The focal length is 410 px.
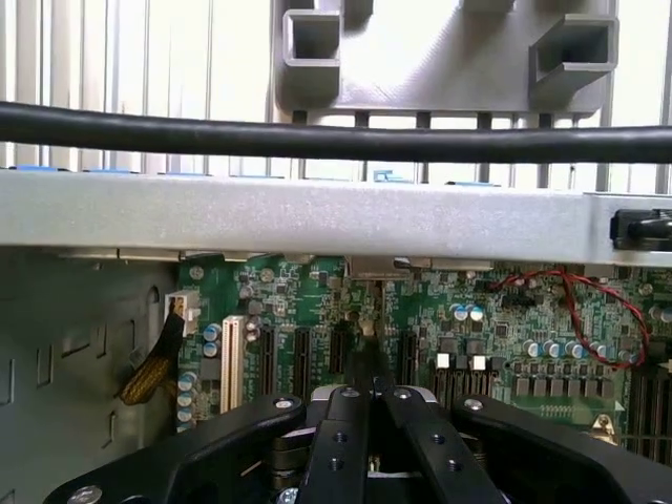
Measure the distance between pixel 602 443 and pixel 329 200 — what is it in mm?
78

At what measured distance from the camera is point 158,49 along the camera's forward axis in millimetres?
261

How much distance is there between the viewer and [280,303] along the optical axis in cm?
24.7

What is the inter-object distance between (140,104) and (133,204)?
0.676ft

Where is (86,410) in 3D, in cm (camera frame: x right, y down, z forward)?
(-10.3, 6.4, 17.0)

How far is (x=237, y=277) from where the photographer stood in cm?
24.6

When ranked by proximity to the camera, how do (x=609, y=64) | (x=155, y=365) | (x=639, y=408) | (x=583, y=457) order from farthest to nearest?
1. (x=639, y=408)
2. (x=609, y=64)
3. (x=155, y=365)
4. (x=583, y=457)

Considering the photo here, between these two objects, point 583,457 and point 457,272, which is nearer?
point 583,457

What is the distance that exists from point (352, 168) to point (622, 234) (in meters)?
0.186

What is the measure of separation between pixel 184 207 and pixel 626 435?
29.1 cm

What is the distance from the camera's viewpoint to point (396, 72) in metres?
0.258

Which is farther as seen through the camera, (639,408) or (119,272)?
(639,408)

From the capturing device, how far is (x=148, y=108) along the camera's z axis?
262 millimetres

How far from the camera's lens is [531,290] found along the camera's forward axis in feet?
0.811

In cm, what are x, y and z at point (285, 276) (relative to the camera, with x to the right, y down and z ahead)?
(-3.0, 1.2, 24.7)

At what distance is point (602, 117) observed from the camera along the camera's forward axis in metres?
0.268

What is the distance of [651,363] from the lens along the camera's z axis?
9.54 inches

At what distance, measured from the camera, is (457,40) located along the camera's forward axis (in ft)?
0.841

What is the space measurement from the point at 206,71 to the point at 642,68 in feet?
0.925

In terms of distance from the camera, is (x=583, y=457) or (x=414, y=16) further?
(x=414, y=16)

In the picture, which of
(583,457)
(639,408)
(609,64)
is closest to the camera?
(583,457)

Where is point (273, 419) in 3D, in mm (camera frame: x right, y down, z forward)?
(-15, 40, 100)

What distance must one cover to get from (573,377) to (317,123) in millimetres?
223
